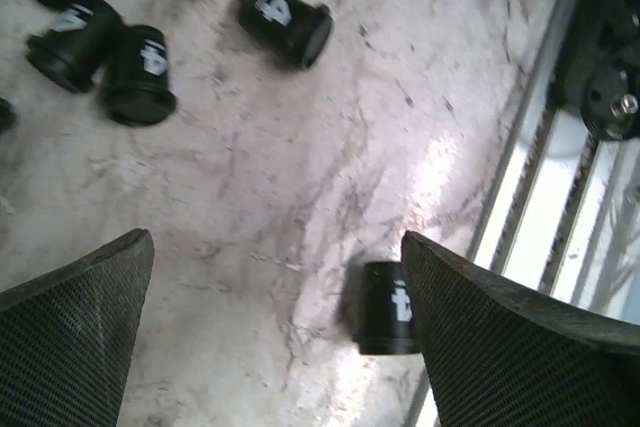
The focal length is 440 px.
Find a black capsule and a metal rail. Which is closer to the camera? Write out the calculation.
Black capsule: at (387, 307), depth ~ 20.5 cm
Metal rail: at (551, 141), depth ~ 25.0 cm
Compare the depths: 20.5 < 25.0
Answer: black capsule
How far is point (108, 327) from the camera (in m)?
0.11
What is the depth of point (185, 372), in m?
0.22
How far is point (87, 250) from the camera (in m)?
0.23
